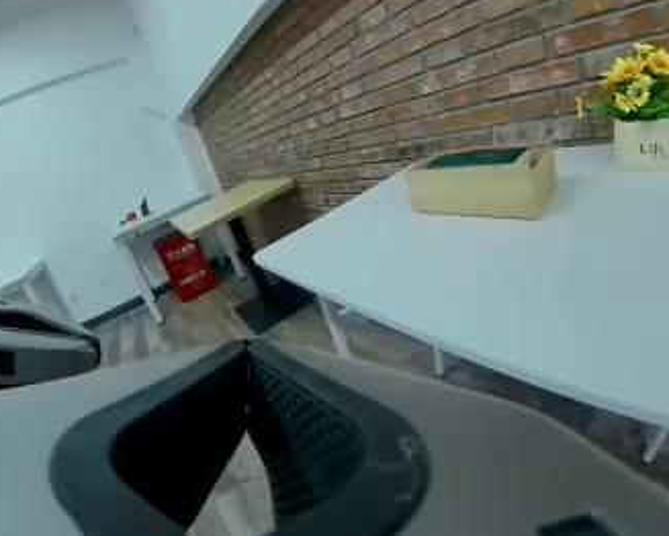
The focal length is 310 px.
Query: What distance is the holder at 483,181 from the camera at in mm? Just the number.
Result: 457
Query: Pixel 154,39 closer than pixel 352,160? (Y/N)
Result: N
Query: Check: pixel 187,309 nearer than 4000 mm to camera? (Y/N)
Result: Y
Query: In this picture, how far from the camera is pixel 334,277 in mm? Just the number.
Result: 479
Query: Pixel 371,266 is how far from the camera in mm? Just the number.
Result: 471
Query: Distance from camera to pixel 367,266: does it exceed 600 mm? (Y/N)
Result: N
